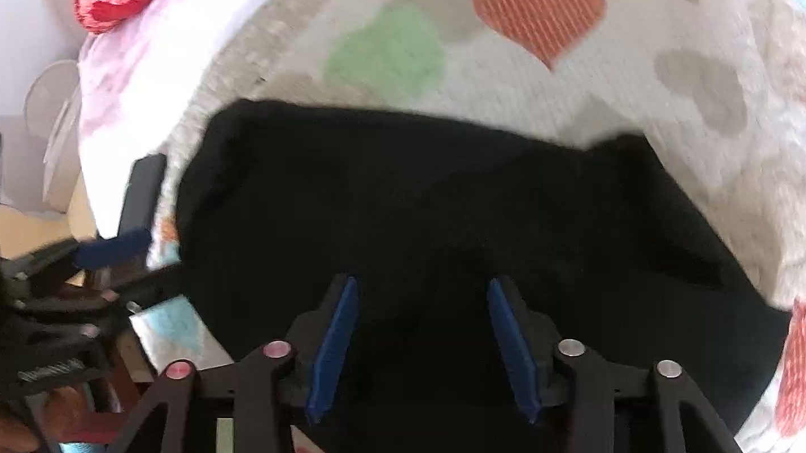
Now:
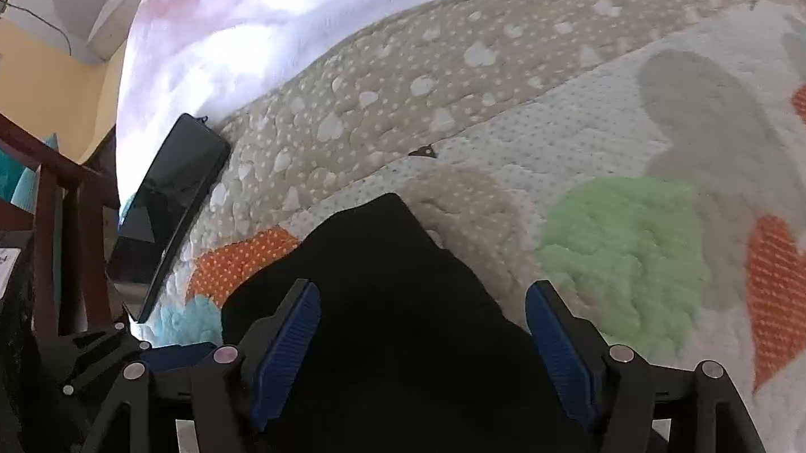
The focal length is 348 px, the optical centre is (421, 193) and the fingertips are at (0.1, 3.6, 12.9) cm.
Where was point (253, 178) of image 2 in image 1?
[182, 160]
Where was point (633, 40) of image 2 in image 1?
out of view
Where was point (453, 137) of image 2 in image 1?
[271, 67]
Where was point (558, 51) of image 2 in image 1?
out of view
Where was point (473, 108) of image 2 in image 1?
[277, 49]
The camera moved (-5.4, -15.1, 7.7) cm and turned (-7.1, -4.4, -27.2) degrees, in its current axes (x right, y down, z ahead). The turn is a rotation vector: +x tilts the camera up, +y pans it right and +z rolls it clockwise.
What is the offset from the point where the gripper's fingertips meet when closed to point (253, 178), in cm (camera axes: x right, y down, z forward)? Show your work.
In image 1: (182, 160)
Lens distortion: too large to triangulate
Depth by eye ≈ 20.0 cm
Right of the camera ≈ -10.5 cm
Down from the camera ≈ -0.9 cm
Offset = (right, down, depth) - fingertips = (-10.5, -0.9, 20.0) - (0.1, 3.6, 12.9) = (-10.6, -4.5, 7.1) cm
Would closing now pinch that exact spot? no
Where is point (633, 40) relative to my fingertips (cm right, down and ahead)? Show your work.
In image 1: out of view, so can't triangulate
Depth by eye ≈ 16.5 cm
Right of the camera ≈ 12.7 cm
Down from the camera ≈ -9.1 cm
Offset = (right, down, depth) - fingertips = (12.7, -9.1, 16.5) - (0.1, 3.6, 12.9) = (12.6, -12.7, 3.6) cm
Would closing now pinch that exact spot? no
